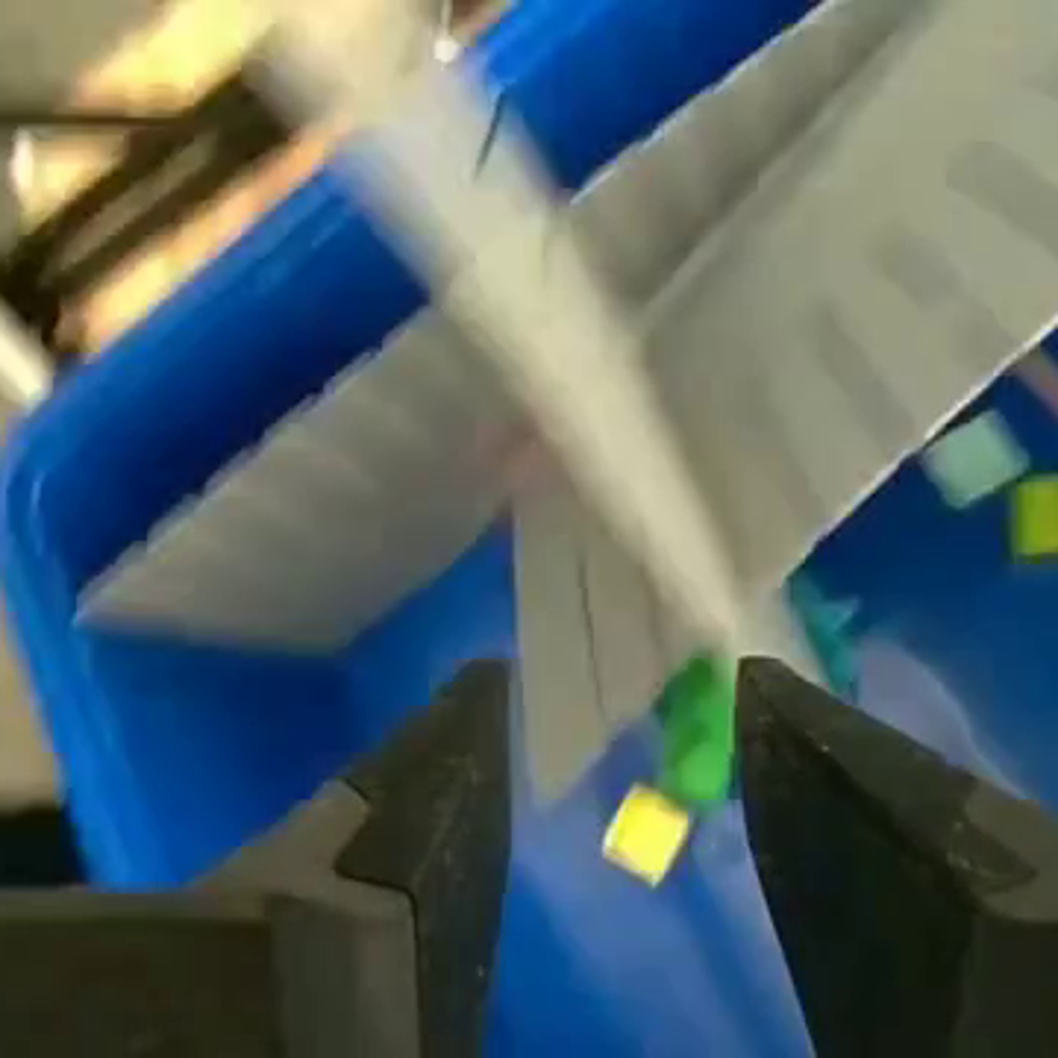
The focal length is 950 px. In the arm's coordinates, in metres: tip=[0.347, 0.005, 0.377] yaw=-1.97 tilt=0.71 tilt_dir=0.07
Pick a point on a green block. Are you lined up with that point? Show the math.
Green block: at (692, 736)
Where the gripper would land, going straight down: (854, 762)
Offset right in the picture ~ -0.065 m
Offset up in the picture ~ 0.010 m
Picture right, in the arm's axes = (cos(yaw), sin(yaw)) = (cos(-1.97), sin(-1.97)) = (-0.389, -0.921)
Picture up, in the arm's axes = (-sin(yaw), cos(yaw)) = (0.921, -0.389)
Move = offset right * picture right + offset up * picture up = -0.065 * (-0.389, -0.921) + 0.010 * (0.921, -0.389) = (0.034, 0.056) m
Target = tip + move = (0.347, 0.005) + (0.034, 0.056) = (0.381, 0.061) m
Distance to move = sqrt(0.034**2 + 0.056**2) = 0.066 m
Lined up (within 0.02 m)? 0.066 >= 0.02, so no
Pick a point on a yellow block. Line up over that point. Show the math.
Yellow block: at (645, 836)
Where the gripper would land, going straight down: (854, 762)
Offset right in the picture ~ -0.099 m
Offset up in the picture ~ -0.034 m
Picture right, in the arm's axes = (cos(yaw), sin(yaw)) = (cos(-1.97), sin(-1.97)) = (-0.389, -0.921)
Picture up, in the arm's axes = (-sin(yaw), cos(yaw)) = (0.921, -0.389)
Move = offset right * picture right + offset up * picture up = -0.099 * (-0.389, -0.921) + (-0.034) * (0.921, -0.389) = (0.007, 0.104) m
Target = tip + move = (0.347, 0.005) + (0.007, 0.104) = (0.354, 0.109) m
Distance to move = sqrt(0.007**2 + 0.104**2) = 0.104 m
Lined up before moving (within 0.02 m)? 0.104 >= 0.02, so no
